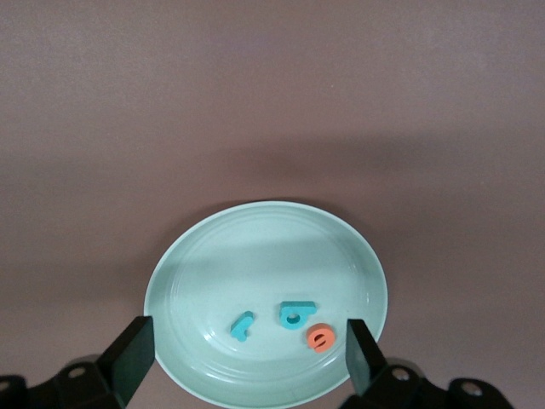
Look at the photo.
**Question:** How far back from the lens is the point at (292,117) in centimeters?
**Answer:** about 24.8 centimetres

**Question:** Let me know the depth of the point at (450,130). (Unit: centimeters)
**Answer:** about 26.3 centimetres

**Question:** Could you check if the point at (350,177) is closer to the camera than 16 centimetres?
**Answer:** no

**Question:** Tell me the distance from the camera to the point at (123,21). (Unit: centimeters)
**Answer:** about 21.8 centimetres

